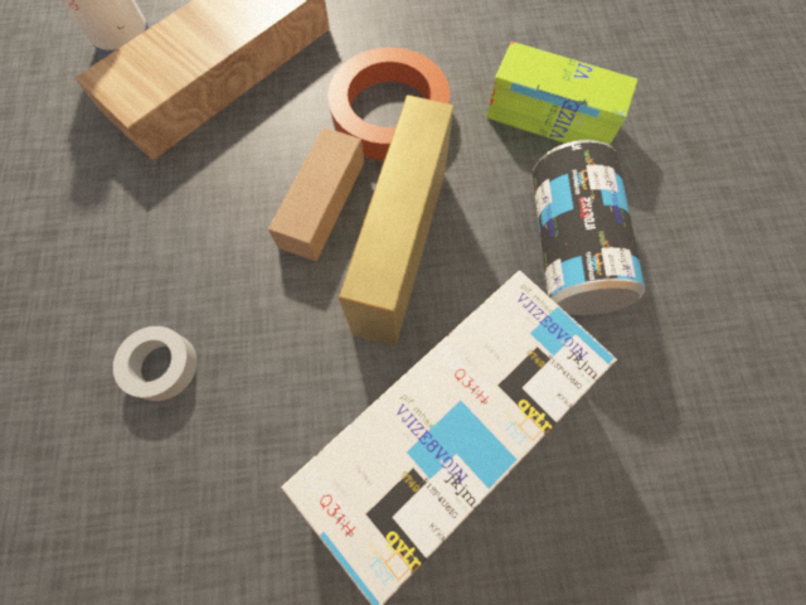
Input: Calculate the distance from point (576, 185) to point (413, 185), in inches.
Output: 4.8
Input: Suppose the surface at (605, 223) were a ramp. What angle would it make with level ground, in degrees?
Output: 2
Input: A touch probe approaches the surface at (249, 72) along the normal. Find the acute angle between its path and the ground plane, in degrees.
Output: 0
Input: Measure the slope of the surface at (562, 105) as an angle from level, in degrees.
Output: 89
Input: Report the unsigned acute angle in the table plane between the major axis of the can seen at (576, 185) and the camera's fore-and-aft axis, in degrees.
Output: 1
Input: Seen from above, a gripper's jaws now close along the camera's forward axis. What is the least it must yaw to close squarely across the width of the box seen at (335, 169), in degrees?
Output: 69
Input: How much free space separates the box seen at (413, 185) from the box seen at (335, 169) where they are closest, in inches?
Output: 1.5
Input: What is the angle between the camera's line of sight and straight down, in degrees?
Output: 20
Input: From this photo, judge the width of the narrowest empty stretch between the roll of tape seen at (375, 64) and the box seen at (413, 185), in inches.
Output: 0.3
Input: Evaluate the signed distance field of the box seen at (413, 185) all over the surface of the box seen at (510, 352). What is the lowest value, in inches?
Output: 1.2
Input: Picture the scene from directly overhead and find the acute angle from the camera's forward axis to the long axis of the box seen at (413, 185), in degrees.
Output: 15
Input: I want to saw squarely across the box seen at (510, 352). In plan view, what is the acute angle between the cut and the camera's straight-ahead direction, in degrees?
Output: 42
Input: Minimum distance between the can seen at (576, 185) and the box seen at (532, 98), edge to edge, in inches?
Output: 1.4
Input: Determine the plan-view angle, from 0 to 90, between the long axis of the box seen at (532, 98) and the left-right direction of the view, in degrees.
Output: 22
